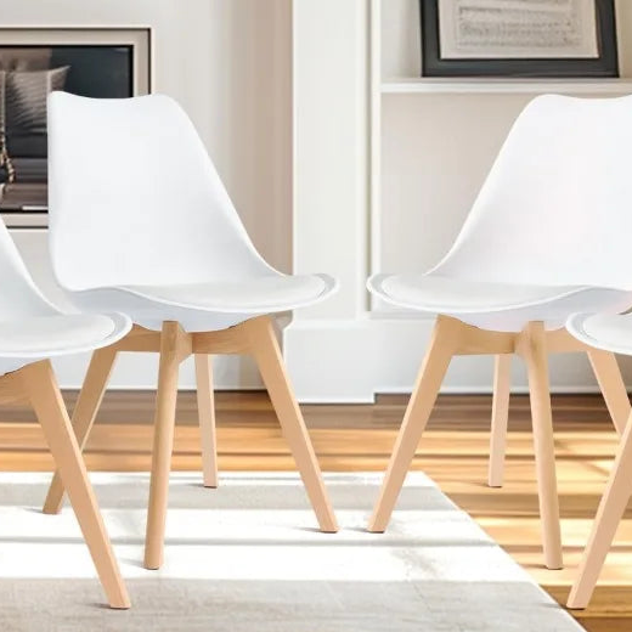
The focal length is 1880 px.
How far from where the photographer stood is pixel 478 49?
504 cm

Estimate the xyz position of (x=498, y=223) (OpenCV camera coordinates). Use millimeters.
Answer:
(375, -190, 3833)

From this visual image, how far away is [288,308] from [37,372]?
632 mm

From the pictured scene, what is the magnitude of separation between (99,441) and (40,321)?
4.05ft

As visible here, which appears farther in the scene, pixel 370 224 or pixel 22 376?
pixel 370 224

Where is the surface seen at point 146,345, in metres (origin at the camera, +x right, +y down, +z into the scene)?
(-0.32, 0.06, 3.55)

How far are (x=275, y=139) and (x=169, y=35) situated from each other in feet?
1.32

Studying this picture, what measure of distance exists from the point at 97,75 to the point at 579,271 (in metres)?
1.82

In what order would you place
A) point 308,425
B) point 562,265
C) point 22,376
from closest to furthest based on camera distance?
point 22,376
point 562,265
point 308,425

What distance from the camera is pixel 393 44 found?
5.12 metres

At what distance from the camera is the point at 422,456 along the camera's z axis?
4.27 meters

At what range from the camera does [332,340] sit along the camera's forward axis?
4951 millimetres

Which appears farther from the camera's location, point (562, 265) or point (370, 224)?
point (370, 224)

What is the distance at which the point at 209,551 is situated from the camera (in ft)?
11.1

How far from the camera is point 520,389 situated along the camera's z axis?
17.0ft

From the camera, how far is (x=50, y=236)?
373 cm

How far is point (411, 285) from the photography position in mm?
3633

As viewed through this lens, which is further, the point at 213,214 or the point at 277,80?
the point at 277,80

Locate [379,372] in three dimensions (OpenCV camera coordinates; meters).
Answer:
(0.17, 0.15, 5.13)

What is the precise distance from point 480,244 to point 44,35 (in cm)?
174

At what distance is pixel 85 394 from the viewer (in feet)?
12.0

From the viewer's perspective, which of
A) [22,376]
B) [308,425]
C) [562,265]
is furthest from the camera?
[308,425]

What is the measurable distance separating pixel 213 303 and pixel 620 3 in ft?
7.14
